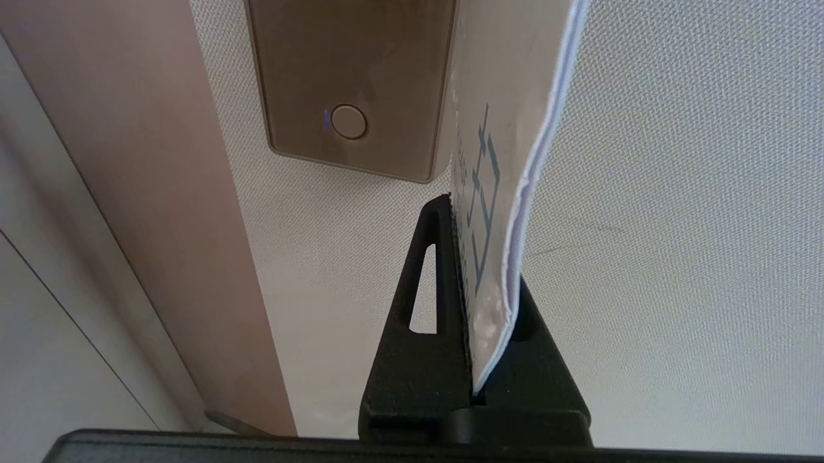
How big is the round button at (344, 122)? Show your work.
Physical size ≈ 1.5 cm
Edges: (331, 122), (367, 122)
Size in pixels = 367 - 331 = 36 px
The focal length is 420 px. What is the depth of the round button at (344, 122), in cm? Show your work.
Depth = focal length * physical size / size in pixels = 420 * 1.5 / 36 = 17.5 cm
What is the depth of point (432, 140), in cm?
15.9
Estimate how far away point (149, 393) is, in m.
0.648
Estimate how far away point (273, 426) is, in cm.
85.0
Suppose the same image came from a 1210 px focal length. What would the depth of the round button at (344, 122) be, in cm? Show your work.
Depth = focal length * physical size / size in pixels = 1210 * 1.5 / 36 = 50.4 cm
